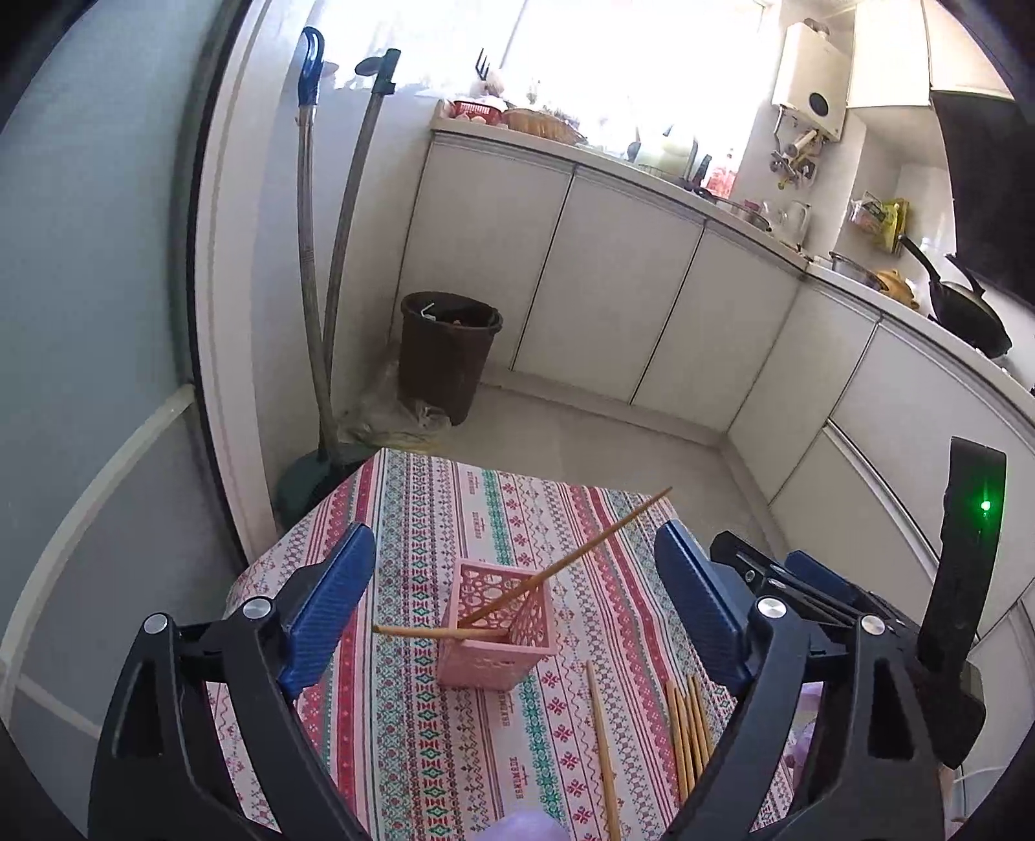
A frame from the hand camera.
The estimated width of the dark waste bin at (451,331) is 21 centimeters.
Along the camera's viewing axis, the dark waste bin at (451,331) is 88 centimeters out.
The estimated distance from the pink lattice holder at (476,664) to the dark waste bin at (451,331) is 74 centimeters.
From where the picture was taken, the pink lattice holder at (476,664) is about 26 centimeters away.
